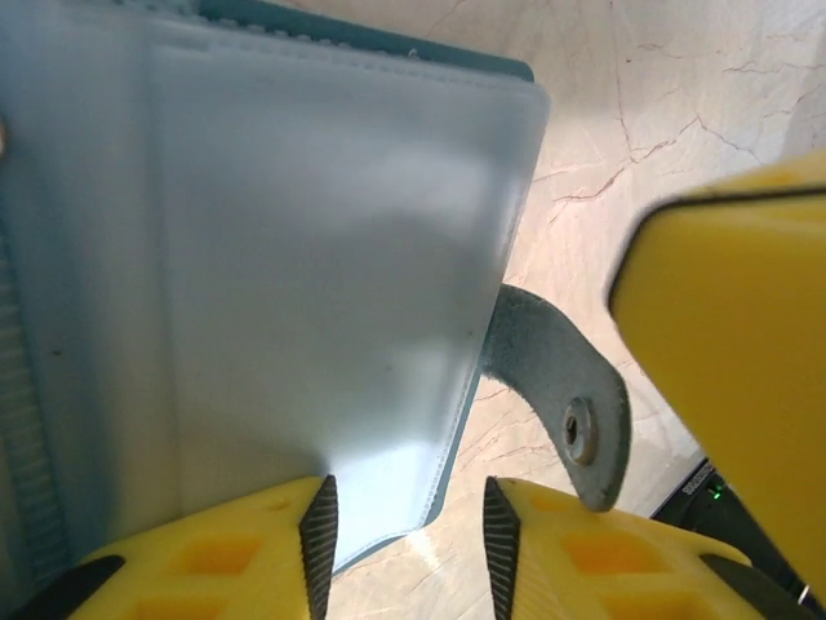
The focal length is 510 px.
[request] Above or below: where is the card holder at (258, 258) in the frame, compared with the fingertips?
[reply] above
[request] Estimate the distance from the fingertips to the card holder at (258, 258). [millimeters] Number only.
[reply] 55
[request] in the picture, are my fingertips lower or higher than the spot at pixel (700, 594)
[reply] higher
